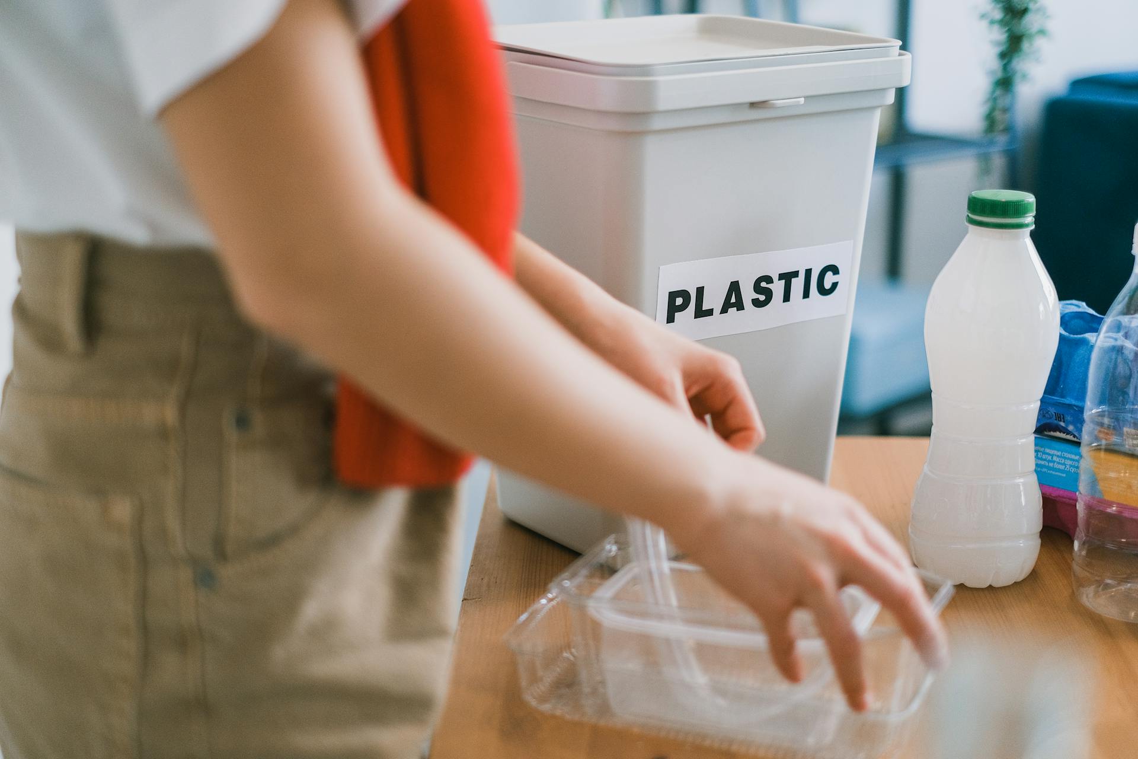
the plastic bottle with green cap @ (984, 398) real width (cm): 6.2
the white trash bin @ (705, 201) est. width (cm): 26.7
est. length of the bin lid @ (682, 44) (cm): 26.1
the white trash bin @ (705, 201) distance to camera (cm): 94.4
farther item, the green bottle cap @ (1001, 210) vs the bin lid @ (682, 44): bin lid
